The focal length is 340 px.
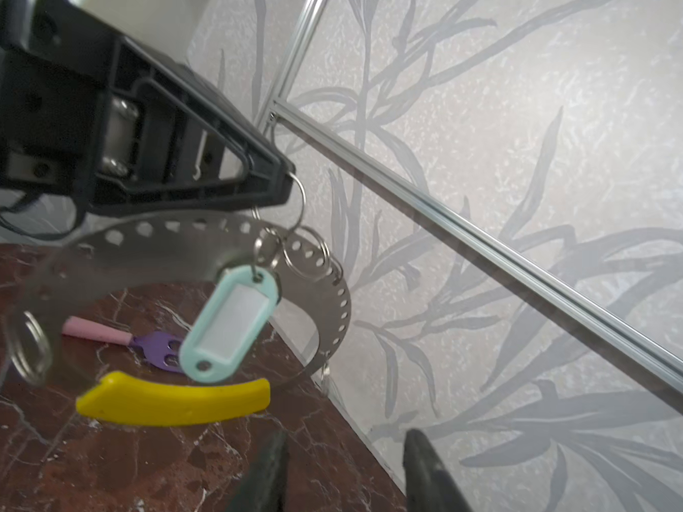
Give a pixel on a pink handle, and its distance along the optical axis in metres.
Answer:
[99,331], 0.503 metres

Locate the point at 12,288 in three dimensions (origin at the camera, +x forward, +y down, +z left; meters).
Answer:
(0.511, 0.045, 0.490)

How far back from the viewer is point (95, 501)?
0.355 m

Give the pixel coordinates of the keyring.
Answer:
(184, 248)

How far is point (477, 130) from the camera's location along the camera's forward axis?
1.839 ft

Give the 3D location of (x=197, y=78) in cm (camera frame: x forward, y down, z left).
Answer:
(14.5, -7.1, 6.1)

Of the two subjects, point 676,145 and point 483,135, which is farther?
point 483,135

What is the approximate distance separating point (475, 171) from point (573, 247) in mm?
179

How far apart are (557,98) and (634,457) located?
1.506ft

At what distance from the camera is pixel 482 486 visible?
532mm

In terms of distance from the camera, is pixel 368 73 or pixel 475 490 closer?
pixel 475 490

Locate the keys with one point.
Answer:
(230,324)

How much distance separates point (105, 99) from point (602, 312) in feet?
1.701

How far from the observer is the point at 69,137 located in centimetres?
13.2

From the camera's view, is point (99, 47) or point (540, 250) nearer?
point (99, 47)

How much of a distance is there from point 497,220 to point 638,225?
0.169 metres

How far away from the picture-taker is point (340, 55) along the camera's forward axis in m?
0.731

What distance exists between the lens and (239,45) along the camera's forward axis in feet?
2.355

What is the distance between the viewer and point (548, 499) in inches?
18.99

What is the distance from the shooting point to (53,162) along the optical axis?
136 millimetres
